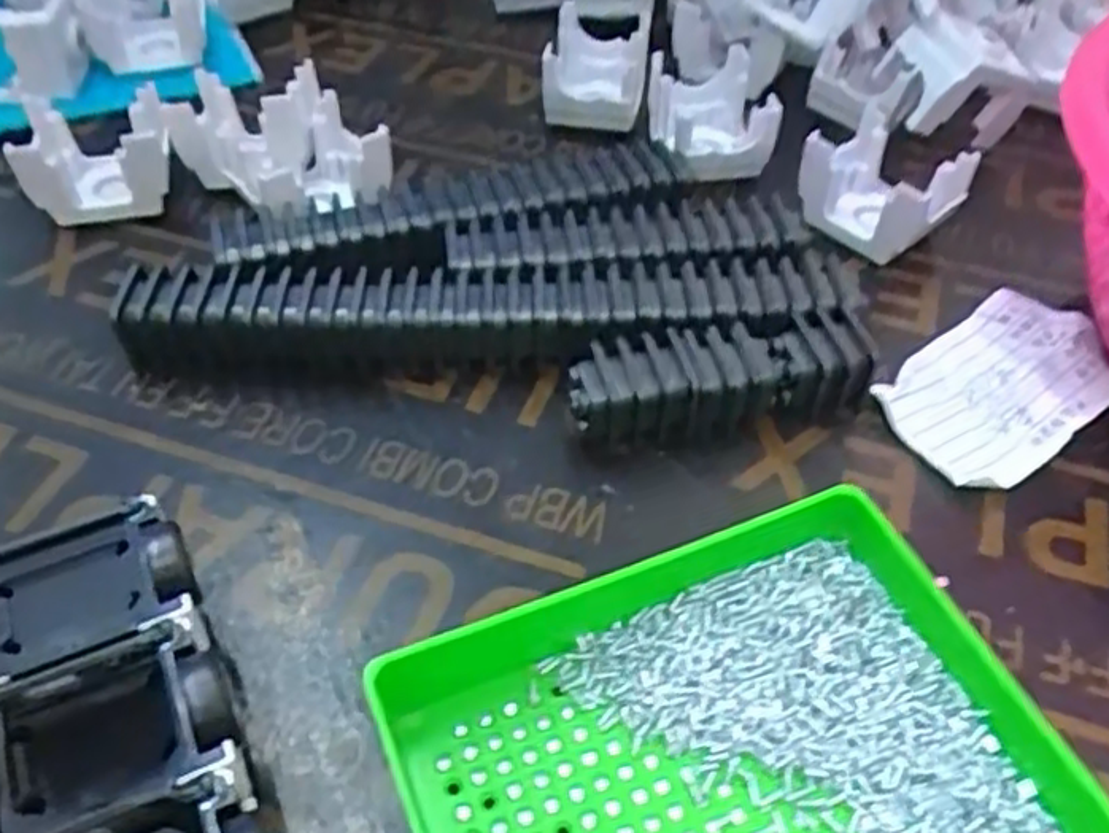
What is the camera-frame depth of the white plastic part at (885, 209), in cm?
40.0
